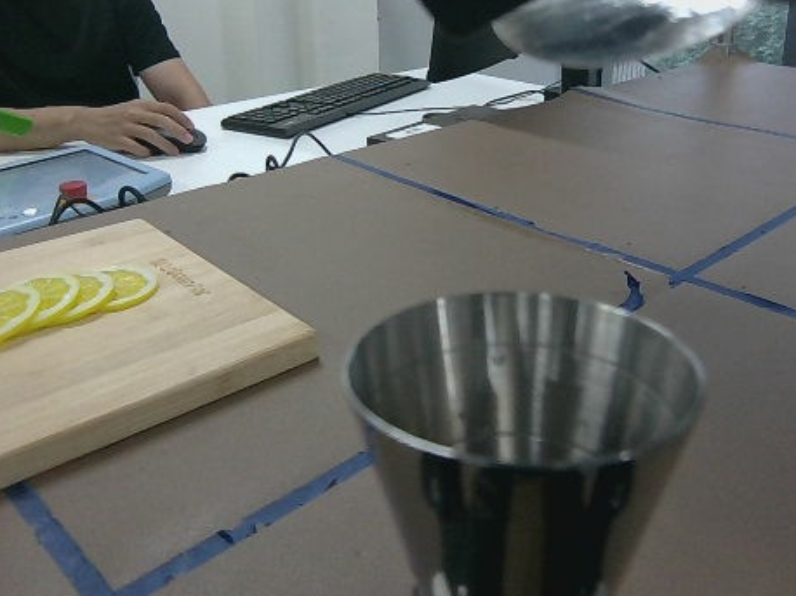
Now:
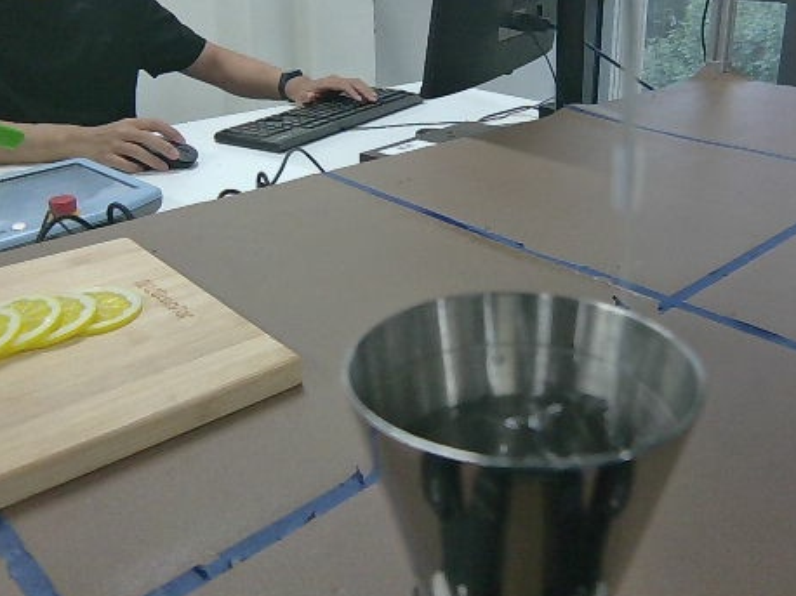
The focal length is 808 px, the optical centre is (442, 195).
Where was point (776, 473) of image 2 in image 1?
[790, 439]
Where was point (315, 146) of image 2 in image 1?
[322, 131]
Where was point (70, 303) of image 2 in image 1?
[88, 281]
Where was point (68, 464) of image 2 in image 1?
[92, 435]
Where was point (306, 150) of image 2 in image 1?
[314, 134]
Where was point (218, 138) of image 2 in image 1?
[224, 124]
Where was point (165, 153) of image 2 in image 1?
[176, 136]
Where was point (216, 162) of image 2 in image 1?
[224, 147]
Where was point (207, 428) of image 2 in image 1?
[227, 400]
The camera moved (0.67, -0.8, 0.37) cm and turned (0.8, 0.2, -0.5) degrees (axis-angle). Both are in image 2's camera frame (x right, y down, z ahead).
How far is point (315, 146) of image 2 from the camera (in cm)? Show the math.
Same point in image 1: (322, 131)
Lens distortion: small
With the camera's turn undone = (322, 131) rotated by (-0.8, -0.2, 0.5) degrees = (320, 141)
Parallax in x = 320 − 315 = 5 px, too small to triangulate
Depth by eye ≈ 130.4 cm
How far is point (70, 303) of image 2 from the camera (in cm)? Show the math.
Same point in image 1: (88, 281)
Lens distortion: small
With the camera's turn undone = (88, 281) rotated by (-0.8, -0.2, 0.5) degrees = (83, 289)
Parallax in y = 289 − 303 = -14 px
Pixels from centre = 289 − 195 = 94 px
Depth = (focal length × move down − pixels from centre × move ahead) ÷ parallax = (808 × (-0.8) − 94 × 0.37) ÷ (-14) = (-646.4 − 34.78) ÷ (-14) = -681.18 ÷ (-14) = 48.7 cm
